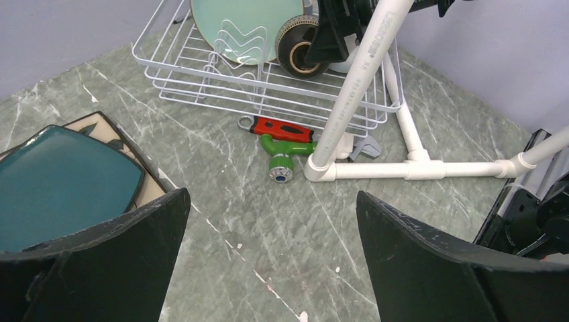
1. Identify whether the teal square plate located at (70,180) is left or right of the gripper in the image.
left
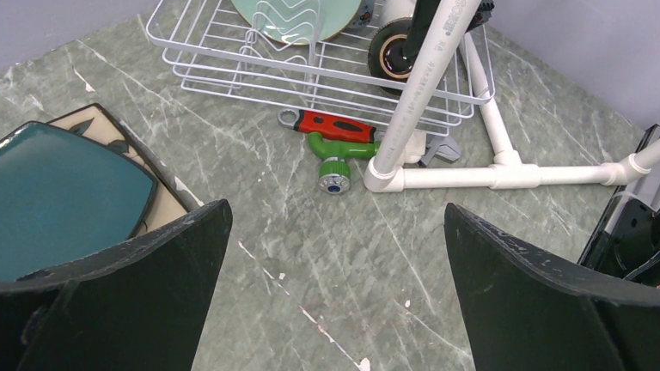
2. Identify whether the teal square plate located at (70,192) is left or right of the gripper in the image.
left
